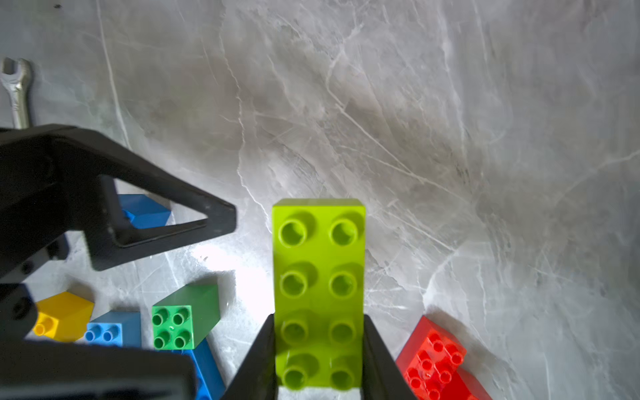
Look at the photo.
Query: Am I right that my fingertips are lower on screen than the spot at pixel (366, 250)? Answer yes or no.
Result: Yes
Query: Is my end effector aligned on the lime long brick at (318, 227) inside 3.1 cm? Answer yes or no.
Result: No
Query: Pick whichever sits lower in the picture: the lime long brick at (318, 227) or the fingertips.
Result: The fingertips
